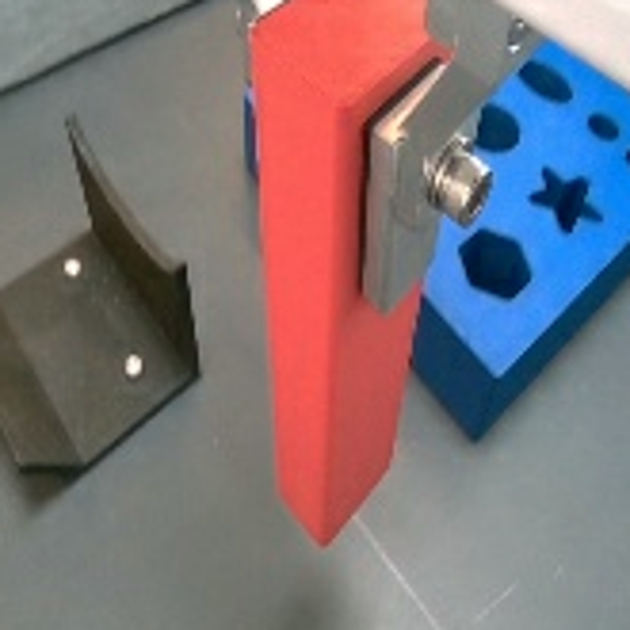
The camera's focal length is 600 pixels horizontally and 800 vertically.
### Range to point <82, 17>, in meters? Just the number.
0.507

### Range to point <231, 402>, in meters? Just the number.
0.351

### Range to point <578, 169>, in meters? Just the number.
0.390

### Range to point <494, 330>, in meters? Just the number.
0.322

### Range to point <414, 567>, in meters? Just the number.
0.307

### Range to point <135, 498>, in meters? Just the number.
0.319

